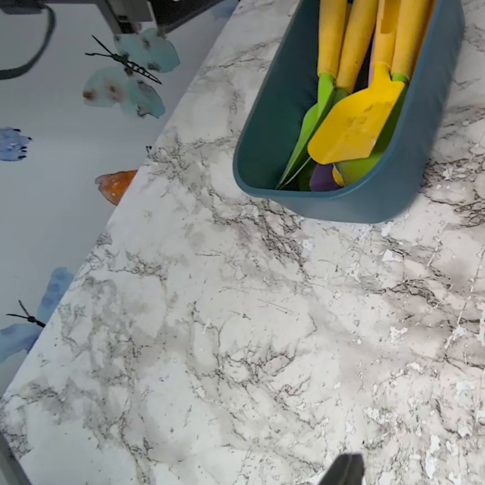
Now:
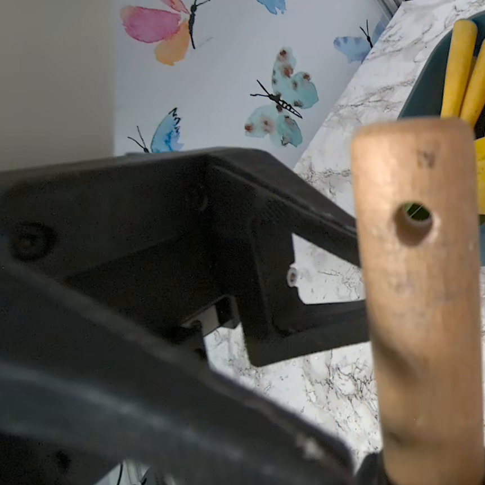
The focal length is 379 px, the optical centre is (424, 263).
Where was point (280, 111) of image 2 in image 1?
[130, 74]
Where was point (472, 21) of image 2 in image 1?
out of view
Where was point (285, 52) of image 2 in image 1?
hidden
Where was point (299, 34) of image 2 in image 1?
out of view
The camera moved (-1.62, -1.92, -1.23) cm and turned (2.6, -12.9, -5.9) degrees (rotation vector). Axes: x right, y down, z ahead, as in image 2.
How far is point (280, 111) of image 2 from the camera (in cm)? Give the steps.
Match in image 1: (130, 74)
Lens distortion: small, but non-square pixels can throw off triangulation
Depth by eye ≈ 64.9 cm
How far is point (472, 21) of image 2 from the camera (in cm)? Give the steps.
Match in image 1: out of view, so can't triangulate
Depth by eye ≈ 38.0 cm
